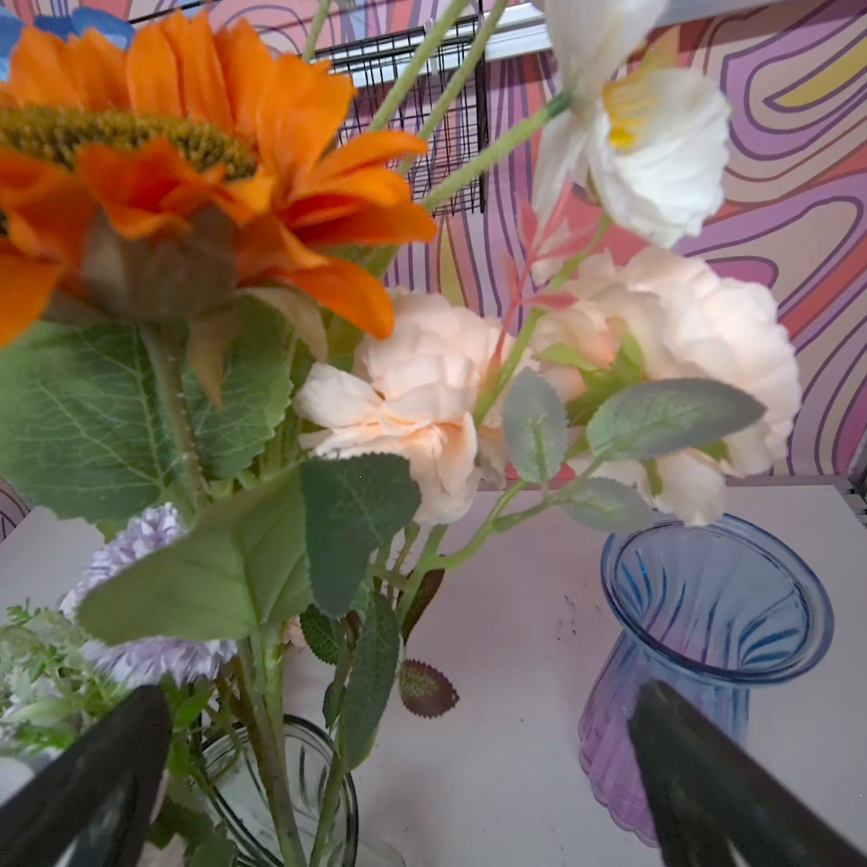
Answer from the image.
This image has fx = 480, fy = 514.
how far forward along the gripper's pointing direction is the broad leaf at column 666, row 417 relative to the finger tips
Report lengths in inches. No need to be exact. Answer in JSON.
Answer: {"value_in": 2}
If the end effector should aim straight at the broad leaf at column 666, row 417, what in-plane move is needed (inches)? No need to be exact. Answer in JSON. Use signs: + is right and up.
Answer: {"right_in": 3, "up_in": 1}
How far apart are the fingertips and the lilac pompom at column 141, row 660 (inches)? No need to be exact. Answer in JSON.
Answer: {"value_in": 4}
